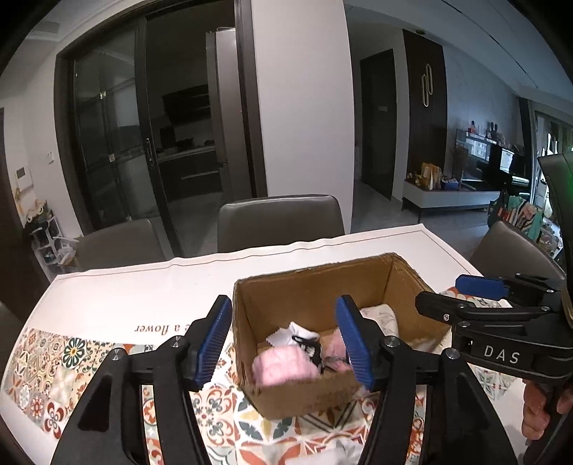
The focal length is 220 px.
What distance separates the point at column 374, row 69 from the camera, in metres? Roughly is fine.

2.17

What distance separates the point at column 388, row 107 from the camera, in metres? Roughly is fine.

2.24

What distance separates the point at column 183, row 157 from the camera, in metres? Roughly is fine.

2.84

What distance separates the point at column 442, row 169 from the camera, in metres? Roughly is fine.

2.22

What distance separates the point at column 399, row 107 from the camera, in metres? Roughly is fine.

2.00

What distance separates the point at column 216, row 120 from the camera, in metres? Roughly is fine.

1.29

